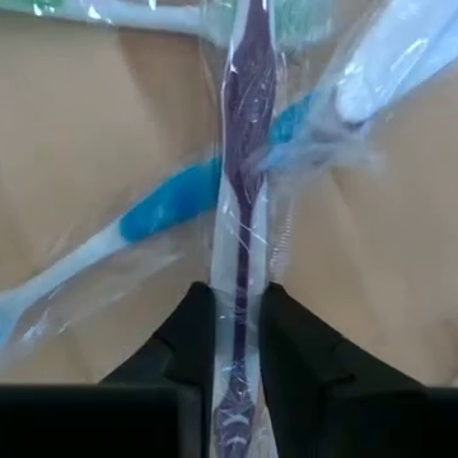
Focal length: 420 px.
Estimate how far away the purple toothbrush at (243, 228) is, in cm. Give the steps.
Actual size ≈ 1.3 cm
Opposite edges: (215, 227), (266, 229)
Size in pixels = sqrt((266 - 215)^2 + (229 - 227)^2) = 51 px
Depth = focal length * actual size / size in pixels = 420 * 1.3 / 51 = 10.7 cm
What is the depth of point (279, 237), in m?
0.112
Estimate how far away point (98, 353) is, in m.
0.113
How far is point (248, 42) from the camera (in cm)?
10.3
